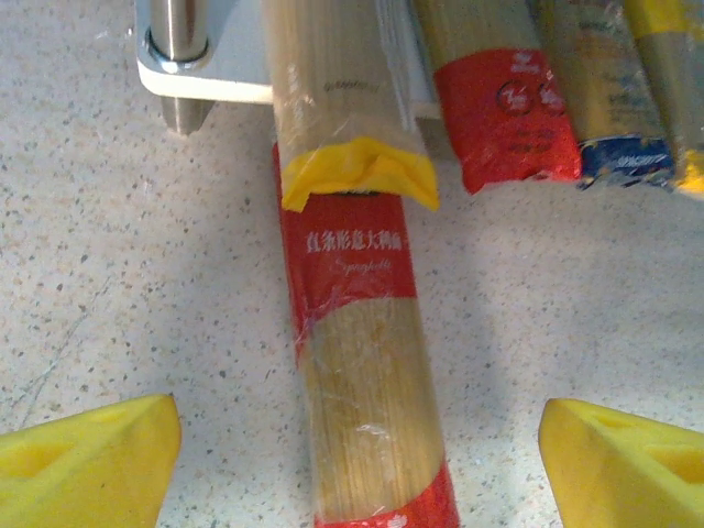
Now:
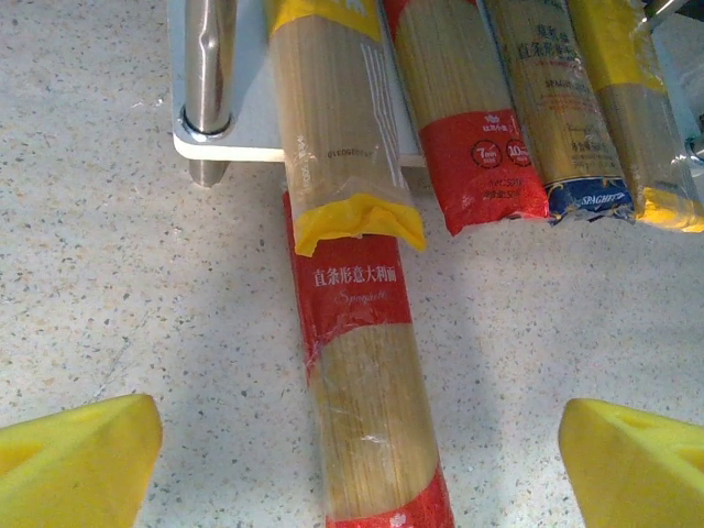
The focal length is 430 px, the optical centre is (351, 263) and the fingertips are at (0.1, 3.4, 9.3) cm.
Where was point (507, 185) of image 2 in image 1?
[537, 137]
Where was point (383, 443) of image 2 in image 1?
[383, 435]
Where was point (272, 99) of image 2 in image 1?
[259, 25]
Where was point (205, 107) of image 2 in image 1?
[174, 27]
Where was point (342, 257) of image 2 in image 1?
[340, 219]
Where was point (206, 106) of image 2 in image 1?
[175, 26]
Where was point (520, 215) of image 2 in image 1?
[548, 175]
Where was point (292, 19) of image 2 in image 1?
out of view
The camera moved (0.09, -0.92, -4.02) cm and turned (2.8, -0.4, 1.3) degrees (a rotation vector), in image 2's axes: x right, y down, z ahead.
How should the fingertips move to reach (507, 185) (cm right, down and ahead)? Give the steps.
In image 1: (537, 137)
Lens distortion: small
Without the rotation = (537, 137) rotated by (-2.8, 0.4, -1.3) degrees = (535, 155)
Disparity in y = 155 − 185 = -30 px
Pixels from centre = 155 − 263 = -108 px
Depth = (focal length × move down − pixels from centre × move ahead) / disparity = (430 × (-0.92) − (-108) × (-4.02)) / (-30) = (-395.6 − 434.16) / (-30) = -829.76 / (-30) = 27.7 cm
Right of the camera = (x − centre x) × depth / focal length = (507 − 351) × 27.7 / 430 = 10.0 cm
Down from the camera = (y − centre y) × depth / focal length = (185 − 263) × 27.7 / 430 = -5.0 cm
Offset = (right, down, depth) − fingertips = (10.0, -5.0, 27.7) − (0.1, 3.4, 9.3) = (9.9, -8.4, 18.4) cm
Between the fingers? no
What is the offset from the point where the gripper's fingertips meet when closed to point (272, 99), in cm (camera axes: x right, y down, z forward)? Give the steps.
In image 1: (259, 25)
Lens distortion: small
Without the rotation = (259, 25) rotated by (-2.8, 0.4, -1.3) degrees = (259, 54)
Disparity in y = 54 − 99 = -45 px
Pixels from centre = 54 − 263 = -209 px
Depth = (focal length × move down − pixels from centre × move ahead) / disparity = (430 × (-0.92) − (-209) × (-4.02)) / (-45) = (-395.6 − 840.18) / (-45) = -1235.78 / (-45) = 27.5 cm
Right of the camera = (x − centre x) × depth / focal length = (272 − 351) × 27.5 / 430 = -5.1 cm
Down from the camera = (y − centre y) × depth / focal length = (99 − 263) × 27.5 / 430 = -10.5 cm
Offset = (right, down, depth) − fingertips = (-5.1, -10.5, 27.5) − (0.1, 3.4, 9.3) = (-5.2, -13.9, 18.2) cm
Between the fingers? no
